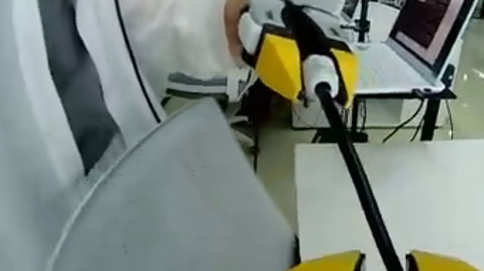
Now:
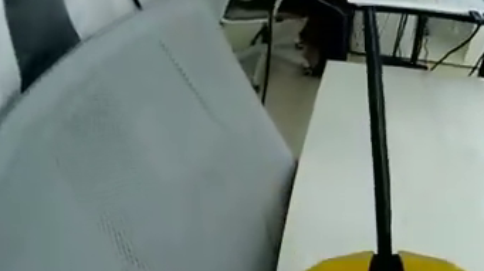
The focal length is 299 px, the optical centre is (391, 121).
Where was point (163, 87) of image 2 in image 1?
[201, 184]
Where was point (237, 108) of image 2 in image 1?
[250, 196]
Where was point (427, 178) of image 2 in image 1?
[403, 229]
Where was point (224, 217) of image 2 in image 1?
out of view
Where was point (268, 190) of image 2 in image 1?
[281, 260]
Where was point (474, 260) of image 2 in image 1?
out of view
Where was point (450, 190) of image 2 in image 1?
[423, 236]
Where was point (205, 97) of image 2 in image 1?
[228, 189]
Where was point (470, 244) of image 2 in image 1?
out of view
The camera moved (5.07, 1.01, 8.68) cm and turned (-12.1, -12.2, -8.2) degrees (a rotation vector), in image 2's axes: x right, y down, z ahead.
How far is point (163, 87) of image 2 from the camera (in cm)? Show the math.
Match in image 1: (201, 184)
Lens distortion: too large to triangulate
Estimated depth ≈ 18.1 cm
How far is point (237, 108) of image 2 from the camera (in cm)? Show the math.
Match in image 1: (250, 196)
Lens distortion: too large to triangulate
Estimated depth ≈ 26.7 cm
